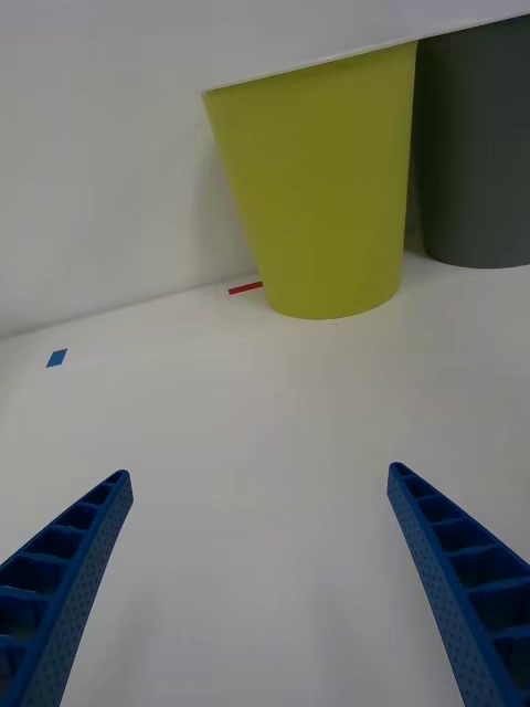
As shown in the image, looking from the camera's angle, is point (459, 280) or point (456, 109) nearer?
point (456, 109)

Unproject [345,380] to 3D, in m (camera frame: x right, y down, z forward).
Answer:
(0.068, 0.021, 0.365)

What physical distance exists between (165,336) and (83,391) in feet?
0.370

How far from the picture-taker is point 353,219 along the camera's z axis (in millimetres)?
399

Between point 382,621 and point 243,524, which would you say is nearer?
point 382,621

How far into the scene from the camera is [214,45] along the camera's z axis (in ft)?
1.527

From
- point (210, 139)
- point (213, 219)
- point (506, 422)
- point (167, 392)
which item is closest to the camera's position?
point (506, 422)

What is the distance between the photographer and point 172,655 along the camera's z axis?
0.684ft

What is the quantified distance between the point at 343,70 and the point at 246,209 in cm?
15.0

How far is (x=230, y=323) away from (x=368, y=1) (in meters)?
0.382

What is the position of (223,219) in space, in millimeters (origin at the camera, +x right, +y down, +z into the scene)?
(-52, -177, 562)

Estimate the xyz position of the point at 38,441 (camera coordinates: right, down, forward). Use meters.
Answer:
(-0.199, 0.075, 0.380)

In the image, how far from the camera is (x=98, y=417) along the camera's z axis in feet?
1.295

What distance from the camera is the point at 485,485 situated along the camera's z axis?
0.253 metres

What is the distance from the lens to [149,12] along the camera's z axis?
0.444 metres

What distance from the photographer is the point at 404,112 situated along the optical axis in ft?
1.214

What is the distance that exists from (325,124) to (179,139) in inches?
9.04

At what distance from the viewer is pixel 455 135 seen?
1.389 feet

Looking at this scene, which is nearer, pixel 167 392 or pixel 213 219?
pixel 167 392

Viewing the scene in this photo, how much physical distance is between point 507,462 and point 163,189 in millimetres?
468

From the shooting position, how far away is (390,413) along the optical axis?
1.049 ft

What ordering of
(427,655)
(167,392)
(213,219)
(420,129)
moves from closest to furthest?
(427,655) → (167,392) → (420,129) → (213,219)

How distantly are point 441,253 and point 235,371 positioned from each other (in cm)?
29.4
